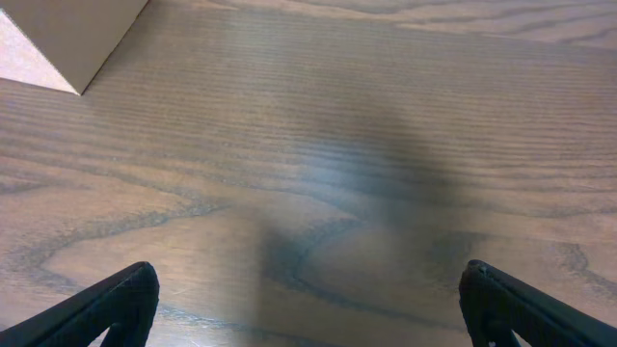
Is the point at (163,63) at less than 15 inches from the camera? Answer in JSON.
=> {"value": true}
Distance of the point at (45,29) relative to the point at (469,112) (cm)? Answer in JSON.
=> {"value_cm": 28.4}
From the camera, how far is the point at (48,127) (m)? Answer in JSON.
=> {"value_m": 0.210}
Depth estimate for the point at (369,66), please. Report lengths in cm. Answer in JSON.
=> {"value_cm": 24.7}
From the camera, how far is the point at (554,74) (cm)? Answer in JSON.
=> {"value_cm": 25.1}
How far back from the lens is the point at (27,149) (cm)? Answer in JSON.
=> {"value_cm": 20.2}
